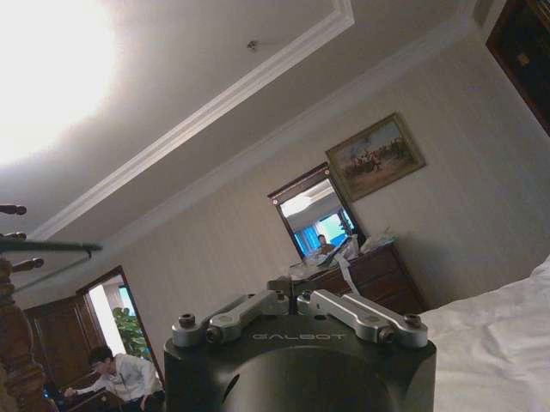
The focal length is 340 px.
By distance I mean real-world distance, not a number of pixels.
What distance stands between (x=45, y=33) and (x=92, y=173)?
63.26 inches

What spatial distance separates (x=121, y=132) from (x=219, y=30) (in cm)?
116.8

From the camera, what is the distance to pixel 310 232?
360.4 cm

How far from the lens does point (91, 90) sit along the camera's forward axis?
217.0 cm

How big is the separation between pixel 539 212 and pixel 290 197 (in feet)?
7.496

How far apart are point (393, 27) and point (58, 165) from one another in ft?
10.055

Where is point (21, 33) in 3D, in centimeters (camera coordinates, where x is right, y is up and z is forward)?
(-122.0, 85.8, 162.7)

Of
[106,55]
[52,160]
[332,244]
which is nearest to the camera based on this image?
[106,55]

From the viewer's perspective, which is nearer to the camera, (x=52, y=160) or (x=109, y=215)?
(x=52, y=160)

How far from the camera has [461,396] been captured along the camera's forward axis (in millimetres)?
744

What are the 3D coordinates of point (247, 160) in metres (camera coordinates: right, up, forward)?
(-0.270, 0.554, 3.924)

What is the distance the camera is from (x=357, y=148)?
11.442ft

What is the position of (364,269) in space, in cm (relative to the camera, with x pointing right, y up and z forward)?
(82.4, -54.3, 295.6)

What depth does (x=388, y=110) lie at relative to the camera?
3396 mm

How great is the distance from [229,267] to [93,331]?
2.346 metres

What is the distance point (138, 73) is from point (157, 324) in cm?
325.6

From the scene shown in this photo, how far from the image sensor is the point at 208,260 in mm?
4090

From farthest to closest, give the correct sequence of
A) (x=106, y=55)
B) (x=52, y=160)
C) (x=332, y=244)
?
(x=332, y=244) > (x=52, y=160) > (x=106, y=55)

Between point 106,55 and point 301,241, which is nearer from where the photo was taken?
point 106,55

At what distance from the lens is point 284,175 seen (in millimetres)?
3772

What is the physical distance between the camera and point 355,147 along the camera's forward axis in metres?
3.498

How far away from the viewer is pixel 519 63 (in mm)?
2873
